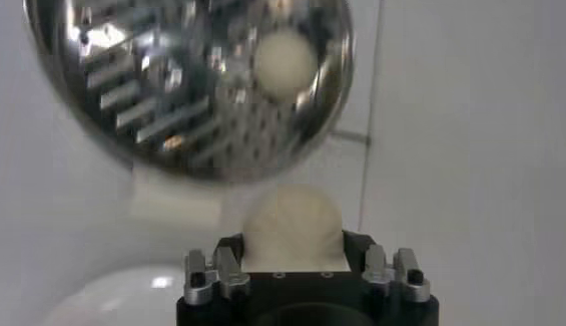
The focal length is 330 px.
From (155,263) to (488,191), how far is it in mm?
683

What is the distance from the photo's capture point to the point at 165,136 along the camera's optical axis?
0.342 metres

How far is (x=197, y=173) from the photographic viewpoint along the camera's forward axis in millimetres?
352

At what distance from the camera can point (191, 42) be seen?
36.1 centimetres

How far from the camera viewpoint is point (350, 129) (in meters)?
0.607

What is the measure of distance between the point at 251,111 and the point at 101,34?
0.557 ft

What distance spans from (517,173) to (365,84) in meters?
0.438

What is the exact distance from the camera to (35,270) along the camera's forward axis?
0.409 meters

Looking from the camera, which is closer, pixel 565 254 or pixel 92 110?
pixel 92 110

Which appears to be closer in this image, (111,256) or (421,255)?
(111,256)

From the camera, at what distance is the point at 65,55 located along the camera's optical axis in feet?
1.015

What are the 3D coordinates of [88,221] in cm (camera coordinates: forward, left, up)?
(43.7, 26.1, -7.8)

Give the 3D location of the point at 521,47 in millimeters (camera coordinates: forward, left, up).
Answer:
(797, -576, 278)

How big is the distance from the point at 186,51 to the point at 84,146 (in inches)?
8.24

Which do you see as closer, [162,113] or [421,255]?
[162,113]

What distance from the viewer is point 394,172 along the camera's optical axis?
631mm

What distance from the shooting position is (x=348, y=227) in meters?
0.588
